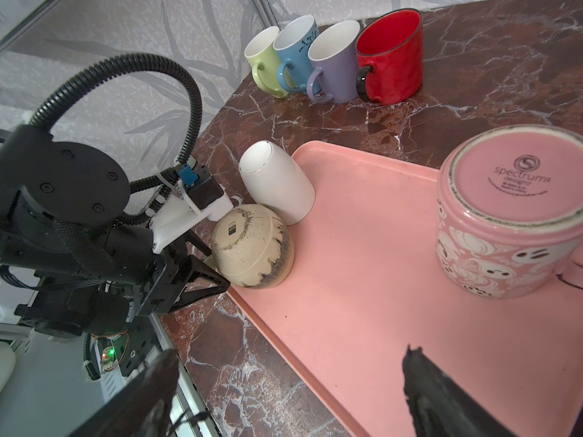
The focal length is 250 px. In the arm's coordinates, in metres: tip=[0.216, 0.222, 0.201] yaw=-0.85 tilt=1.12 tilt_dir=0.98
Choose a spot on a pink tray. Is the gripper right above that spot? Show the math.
Pink tray: at (366, 298)
Where the gripper would land: (382, 383)
Gap right in the picture ~ -0.003 m
Gap up in the picture ~ 0.076 m
Picture right, in the arm's axes = (cos(yaw), sin(yaw)) = (cos(-0.85), sin(-0.85)) = (0.660, -0.751)
Picture up, in the arm's axes = (-sin(yaw), cos(yaw)) = (0.751, 0.660)
Move = gap right * picture right + gap up * picture up = -0.003 * (0.660, -0.751) + 0.076 * (0.751, 0.660) = (0.055, 0.052) m
New position = tip + move = (0.216, 0.222) + (0.055, 0.052) = (0.271, 0.274) m
Distance to move = sqrt(0.055**2 + 0.052**2) = 0.076 m
Lined up (within 0.02 m)? 0.076 >= 0.02, so no
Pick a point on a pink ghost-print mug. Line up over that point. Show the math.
Pink ghost-print mug: at (528, 182)
Where the gripper would land: (382, 383)
Gap right in the picture ~ 0.127 m
Gap up in the picture ~ 0.093 m
Picture right, in the arm's axes = (cos(yaw), sin(yaw)) = (cos(-0.85), sin(-0.85)) = (0.660, -0.751)
Picture up, in the arm's axes = (-sin(yaw), cos(yaw)) = (0.751, 0.660)
Move = gap right * picture right + gap up * picture up = 0.127 * (0.660, -0.751) + 0.093 * (0.751, 0.660) = (0.154, -0.034) m
New position = tip + move = (0.216, 0.222) + (0.154, -0.034) = (0.370, 0.188) m
Distance to move = sqrt(0.154**2 + (-0.034)**2) = 0.158 m
Lined up before moving (within 0.02 m)? 0.158 >= 0.02, so no
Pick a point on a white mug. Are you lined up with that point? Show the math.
White mug: at (281, 188)
Where the gripper would land: (382, 383)
Gap right in the picture ~ -0.076 m
Gap up in the picture ~ 0.201 m
Picture right, in the arm's axes = (cos(yaw), sin(yaw)) = (cos(-0.85), sin(-0.85)) = (0.660, -0.751)
Picture up, in the arm's axes = (-sin(yaw), cos(yaw)) = (0.751, 0.660)
Move = gap right * picture right + gap up * picture up = -0.076 * (0.660, -0.751) + 0.201 * (0.751, 0.660) = (0.101, 0.190) m
New position = tip + move = (0.216, 0.222) + (0.101, 0.190) = (0.317, 0.412) m
Distance to move = sqrt(0.101**2 + 0.190**2) = 0.215 m
Lined up (within 0.02 m)? 0.215 >= 0.02, so no
